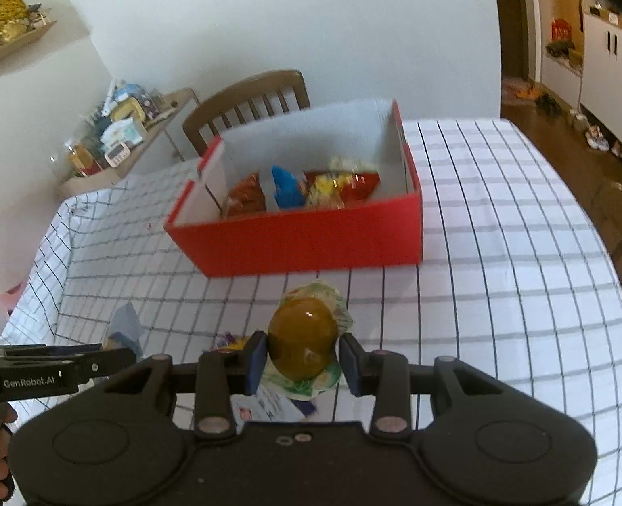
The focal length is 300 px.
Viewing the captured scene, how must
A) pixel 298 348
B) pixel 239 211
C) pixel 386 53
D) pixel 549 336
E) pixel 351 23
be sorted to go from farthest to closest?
1. pixel 386 53
2. pixel 351 23
3. pixel 239 211
4. pixel 549 336
5. pixel 298 348

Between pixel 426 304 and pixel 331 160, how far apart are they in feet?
0.831

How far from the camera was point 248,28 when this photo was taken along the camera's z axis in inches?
34.84

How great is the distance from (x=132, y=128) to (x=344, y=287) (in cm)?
91.1

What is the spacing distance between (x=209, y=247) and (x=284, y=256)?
3.47 inches

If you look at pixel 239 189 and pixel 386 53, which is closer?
pixel 239 189

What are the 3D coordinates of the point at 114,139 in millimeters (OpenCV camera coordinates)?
(-656, -394, 803)

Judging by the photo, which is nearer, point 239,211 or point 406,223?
point 406,223

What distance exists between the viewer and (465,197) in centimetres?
36.7

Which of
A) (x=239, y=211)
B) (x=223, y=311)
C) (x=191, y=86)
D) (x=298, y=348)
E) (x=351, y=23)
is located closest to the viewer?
(x=298, y=348)

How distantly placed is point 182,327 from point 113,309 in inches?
6.85

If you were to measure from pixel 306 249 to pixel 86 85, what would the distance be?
1.285 meters

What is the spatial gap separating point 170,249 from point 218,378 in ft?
1.464

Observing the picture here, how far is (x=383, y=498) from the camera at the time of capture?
0.116 ft

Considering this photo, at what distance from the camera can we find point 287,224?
283 millimetres

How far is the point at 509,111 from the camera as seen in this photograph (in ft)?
5.903

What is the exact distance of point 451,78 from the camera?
96.4 centimetres

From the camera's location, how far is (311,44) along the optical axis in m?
0.937

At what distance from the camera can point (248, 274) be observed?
1.236 ft

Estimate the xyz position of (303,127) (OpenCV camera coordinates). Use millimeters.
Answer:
(-10, -189, 425)

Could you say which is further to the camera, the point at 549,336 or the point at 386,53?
the point at 386,53

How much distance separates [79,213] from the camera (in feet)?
2.152

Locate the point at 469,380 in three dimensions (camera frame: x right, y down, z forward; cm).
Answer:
(4.7, 3.7, 7.4)
